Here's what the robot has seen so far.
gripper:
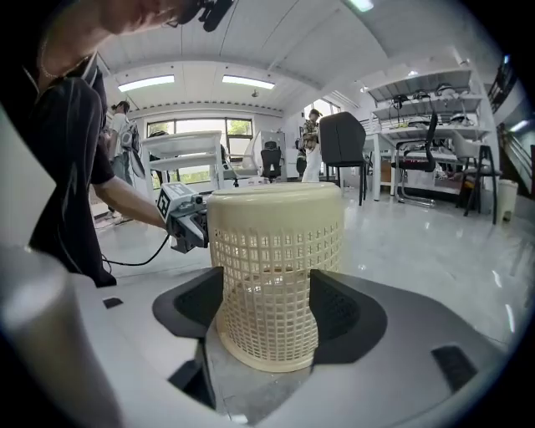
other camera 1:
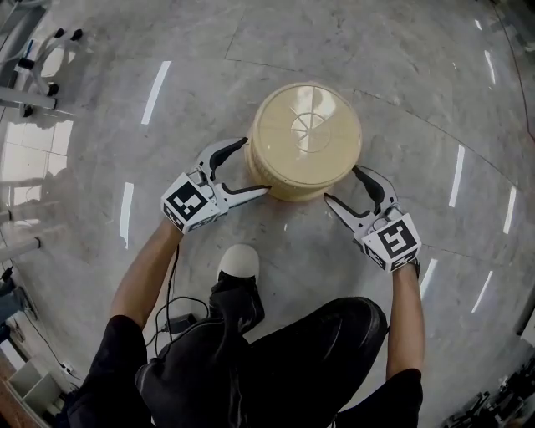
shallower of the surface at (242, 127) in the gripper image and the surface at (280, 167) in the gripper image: surface at (280, 167) in the gripper image
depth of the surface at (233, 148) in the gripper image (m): 4.11
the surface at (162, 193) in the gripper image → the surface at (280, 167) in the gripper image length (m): 3.22
